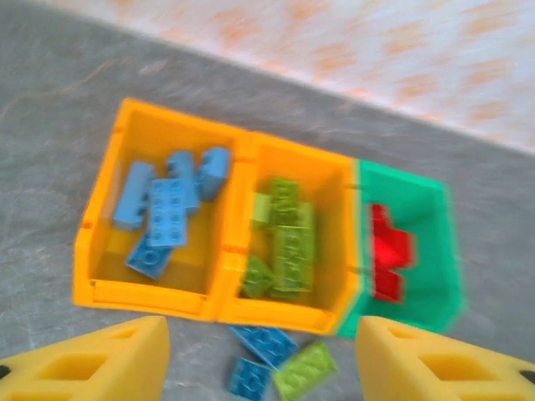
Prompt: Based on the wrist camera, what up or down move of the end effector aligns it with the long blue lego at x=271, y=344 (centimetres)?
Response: down by 19.4 cm

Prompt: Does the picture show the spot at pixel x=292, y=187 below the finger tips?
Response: no

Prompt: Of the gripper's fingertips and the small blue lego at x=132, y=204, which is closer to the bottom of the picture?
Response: the gripper's fingertips

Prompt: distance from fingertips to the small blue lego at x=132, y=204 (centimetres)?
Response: approximately 26.2 cm

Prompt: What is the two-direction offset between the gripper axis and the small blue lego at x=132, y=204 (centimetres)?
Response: left by 12.2 cm and down by 6.9 cm

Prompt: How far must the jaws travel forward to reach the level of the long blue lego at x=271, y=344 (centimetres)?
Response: approximately 17.1 cm

